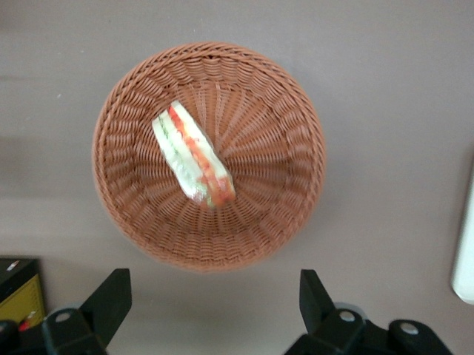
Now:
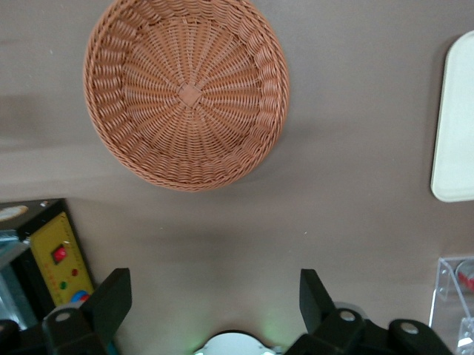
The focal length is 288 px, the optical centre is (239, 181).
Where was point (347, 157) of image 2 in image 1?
[369, 244]
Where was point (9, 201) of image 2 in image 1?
out of view
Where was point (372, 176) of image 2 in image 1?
[393, 266]
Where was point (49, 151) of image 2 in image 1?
[32, 203]
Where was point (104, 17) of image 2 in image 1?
[132, 72]
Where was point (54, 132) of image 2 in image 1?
[43, 182]
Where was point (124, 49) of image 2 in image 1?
[146, 105]
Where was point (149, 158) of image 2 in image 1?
[153, 225]
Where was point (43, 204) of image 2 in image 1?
[12, 267]
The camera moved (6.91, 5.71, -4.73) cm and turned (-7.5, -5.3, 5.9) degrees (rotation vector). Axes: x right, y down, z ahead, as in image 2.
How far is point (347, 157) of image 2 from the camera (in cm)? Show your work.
In image 1: (369, 244)
Lens distortion: small
Corrected for the turn = (369, 244) rotated by (7.5, 5.3, -5.9) degrees = (404, 192)
Shift in x = 404 - 347 = 57 px
Pixels from centre = 404 - 239 = 165 px
Depth = (focal length · move right - pixels from centre · move ahead) / shift = (288 · 6.91 - 165 · (-4.73)) / 57 = (1990.08 - (-780.45)) / 57 = 2770.53 / 57 = 48.6 cm
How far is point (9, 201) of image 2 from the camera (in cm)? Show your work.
In image 1: out of view, so can't triangulate
Depth ≈ 54.8 cm
